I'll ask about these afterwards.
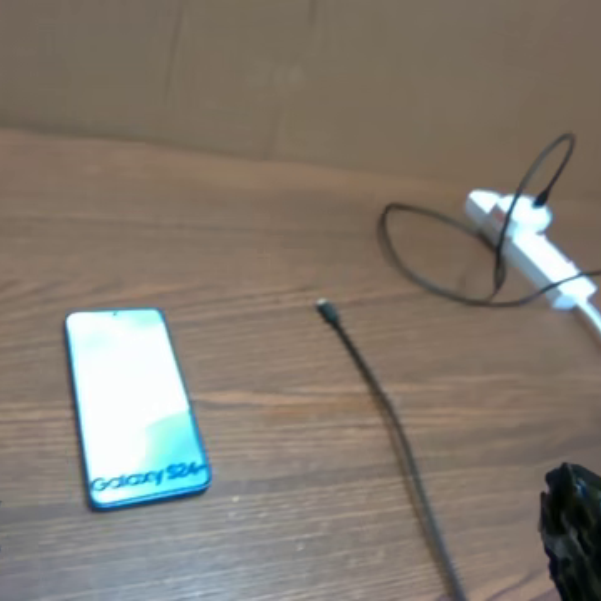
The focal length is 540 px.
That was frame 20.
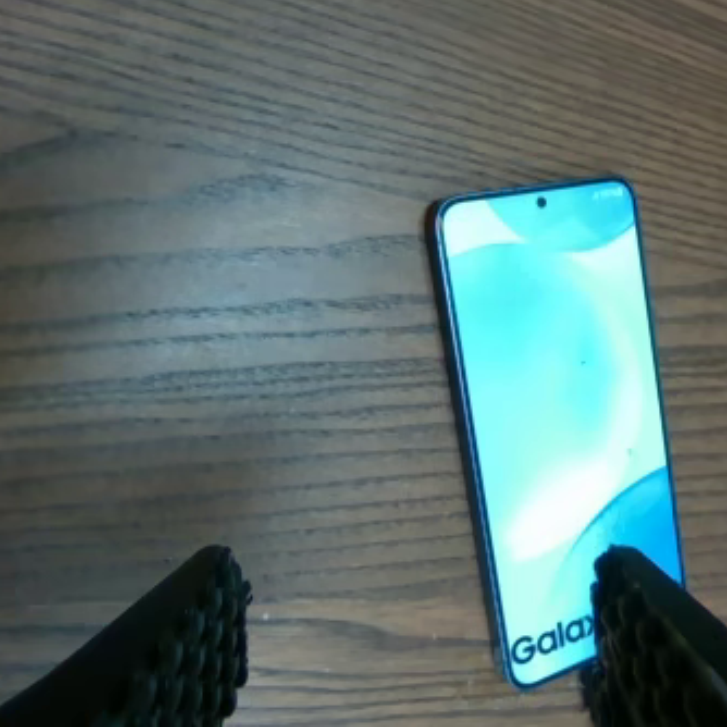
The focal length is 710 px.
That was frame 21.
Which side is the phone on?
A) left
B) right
B) right
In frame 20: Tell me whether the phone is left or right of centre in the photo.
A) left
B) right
A) left
